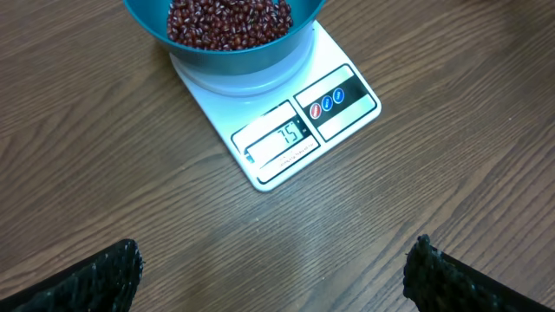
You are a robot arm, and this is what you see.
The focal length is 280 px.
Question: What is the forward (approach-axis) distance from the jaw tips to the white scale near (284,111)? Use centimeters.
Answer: 19.2

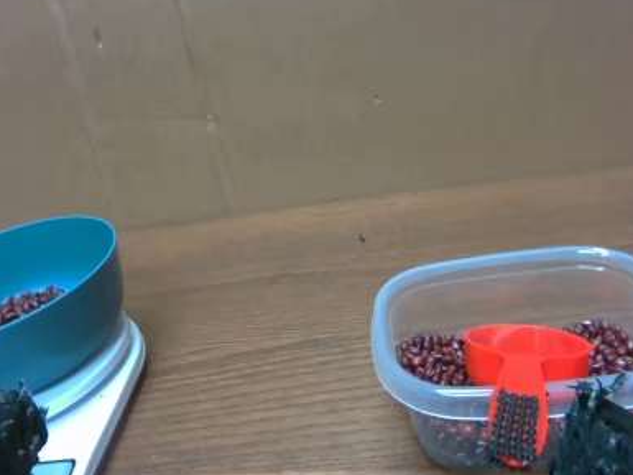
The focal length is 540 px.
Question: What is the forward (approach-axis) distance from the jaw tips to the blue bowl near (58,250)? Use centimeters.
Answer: 31.9

